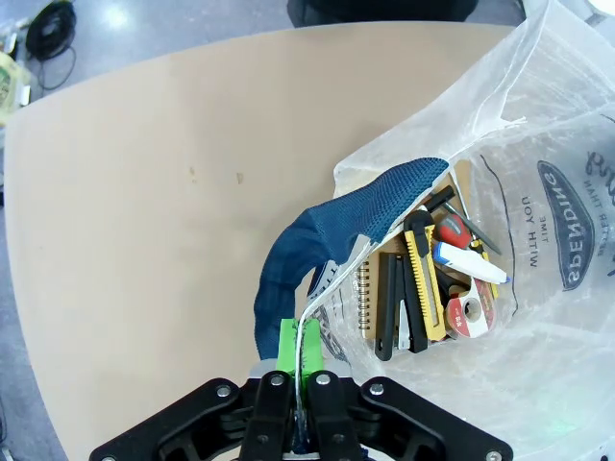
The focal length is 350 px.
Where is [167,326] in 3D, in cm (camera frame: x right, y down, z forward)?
(-16.8, 10.9, 38.7)

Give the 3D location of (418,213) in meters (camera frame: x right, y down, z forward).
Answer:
(0.117, -0.023, 0.354)

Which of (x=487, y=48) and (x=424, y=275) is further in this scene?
(x=487, y=48)

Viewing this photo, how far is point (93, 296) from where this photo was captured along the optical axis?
1.258 feet

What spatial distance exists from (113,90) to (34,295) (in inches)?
12.04

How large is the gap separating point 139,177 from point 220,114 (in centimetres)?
12.5

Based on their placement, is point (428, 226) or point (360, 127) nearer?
point (428, 226)

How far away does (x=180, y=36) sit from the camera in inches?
51.29

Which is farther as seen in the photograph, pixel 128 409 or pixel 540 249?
pixel 128 409

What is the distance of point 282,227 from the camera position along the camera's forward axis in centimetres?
39.6

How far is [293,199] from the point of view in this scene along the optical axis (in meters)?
0.40

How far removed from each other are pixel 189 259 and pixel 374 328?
22.4 centimetres

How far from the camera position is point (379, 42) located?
0.41 meters

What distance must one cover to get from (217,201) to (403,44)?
0.32 m

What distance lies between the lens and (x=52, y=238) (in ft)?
1.26

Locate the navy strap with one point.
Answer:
(318,240)

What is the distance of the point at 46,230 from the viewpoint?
1.257ft

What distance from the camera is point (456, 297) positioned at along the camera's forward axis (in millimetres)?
351
